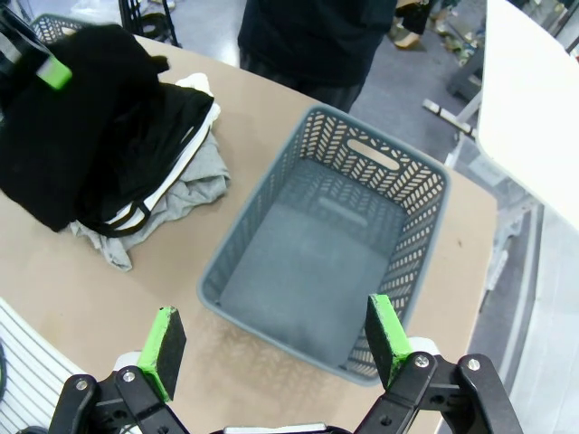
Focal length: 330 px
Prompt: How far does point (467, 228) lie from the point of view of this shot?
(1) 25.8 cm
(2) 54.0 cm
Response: (2) 54.0 cm

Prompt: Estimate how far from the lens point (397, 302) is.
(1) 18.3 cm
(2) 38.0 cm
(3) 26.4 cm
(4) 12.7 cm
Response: (2) 38.0 cm

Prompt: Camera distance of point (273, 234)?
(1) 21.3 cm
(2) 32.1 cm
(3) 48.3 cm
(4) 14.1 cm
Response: (3) 48.3 cm

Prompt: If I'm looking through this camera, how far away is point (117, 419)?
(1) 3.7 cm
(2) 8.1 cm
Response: (2) 8.1 cm

